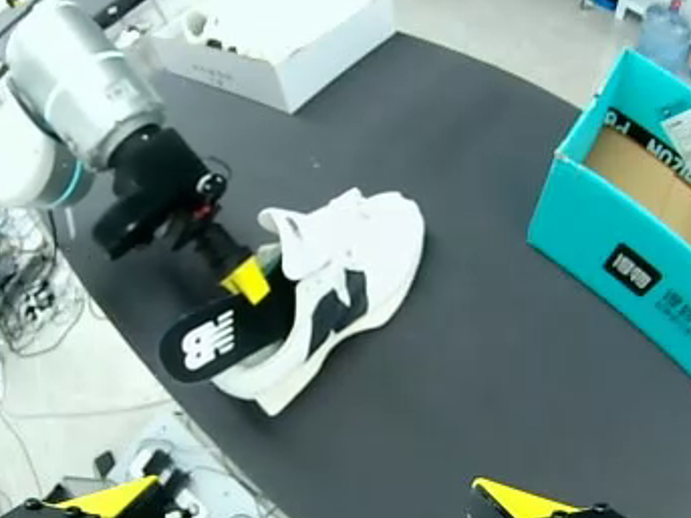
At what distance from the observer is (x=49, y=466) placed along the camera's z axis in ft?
3.88

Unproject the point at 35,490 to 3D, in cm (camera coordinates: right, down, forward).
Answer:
(-120.5, 83.8, 113.9)

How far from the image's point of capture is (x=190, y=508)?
0.94 m

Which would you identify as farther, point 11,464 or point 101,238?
point 11,464

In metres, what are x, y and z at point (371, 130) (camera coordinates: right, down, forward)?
(0.039, -0.192, 0.611)

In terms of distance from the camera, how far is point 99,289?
556 mm

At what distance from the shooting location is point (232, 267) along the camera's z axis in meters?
0.36

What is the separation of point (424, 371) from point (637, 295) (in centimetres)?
25.6

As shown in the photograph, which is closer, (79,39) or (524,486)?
(79,39)

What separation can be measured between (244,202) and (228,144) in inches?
5.20

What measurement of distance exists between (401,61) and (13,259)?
1.91 metres

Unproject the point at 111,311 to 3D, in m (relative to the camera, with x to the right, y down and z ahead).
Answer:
(-0.327, 0.063, 0.532)

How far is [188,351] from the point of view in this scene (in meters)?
0.34

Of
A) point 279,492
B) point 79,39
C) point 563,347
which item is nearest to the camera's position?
point 79,39

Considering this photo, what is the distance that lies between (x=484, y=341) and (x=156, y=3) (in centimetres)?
182.4

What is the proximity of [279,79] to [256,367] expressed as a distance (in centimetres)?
42.8

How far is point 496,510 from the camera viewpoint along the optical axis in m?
0.09

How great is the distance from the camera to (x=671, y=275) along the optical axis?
0.33m

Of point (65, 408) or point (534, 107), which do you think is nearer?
point (534, 107)

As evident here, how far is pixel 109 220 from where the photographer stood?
30.7cm

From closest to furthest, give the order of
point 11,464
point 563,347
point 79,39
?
point 79,39 < point 563,347 < point 11,464

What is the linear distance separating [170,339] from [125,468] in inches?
40.05

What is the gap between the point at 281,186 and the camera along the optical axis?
22.96 inches
